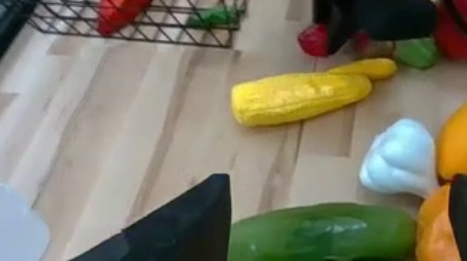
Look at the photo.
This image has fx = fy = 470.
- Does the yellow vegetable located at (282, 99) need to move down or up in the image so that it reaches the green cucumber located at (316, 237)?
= down
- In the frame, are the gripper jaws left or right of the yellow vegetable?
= right
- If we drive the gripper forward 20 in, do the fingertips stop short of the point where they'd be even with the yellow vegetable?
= No
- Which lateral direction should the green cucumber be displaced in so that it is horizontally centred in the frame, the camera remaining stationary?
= left
